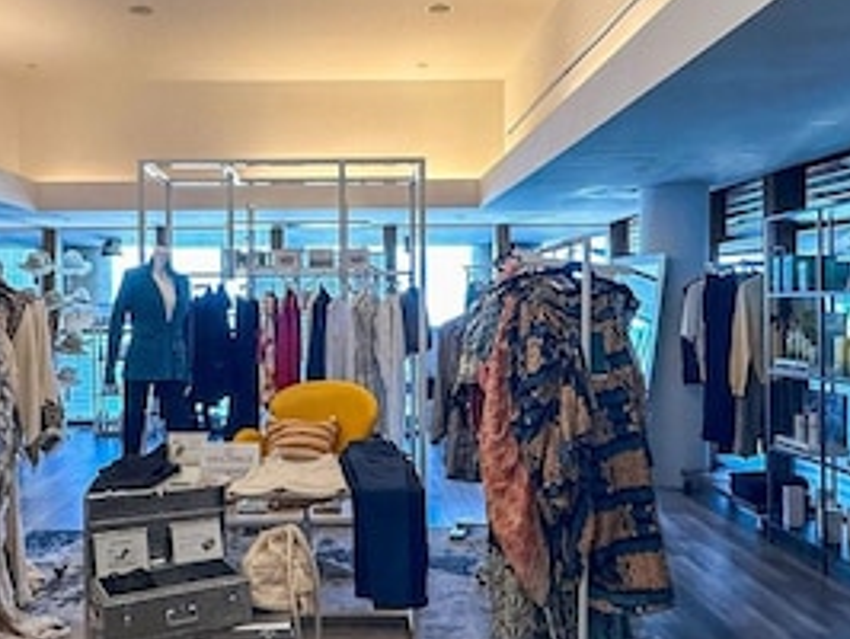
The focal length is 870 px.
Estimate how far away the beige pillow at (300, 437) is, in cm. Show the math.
Opposite edges: (262, 439), (338, 441)
Real size ≈ 35.7 cm
Size in the image = √((338 − 262)² + (441 − 439)²) = 76 px
Distance = focal length × real size / size in the image = 870 × 35.7 / 76 = 408.7 cm
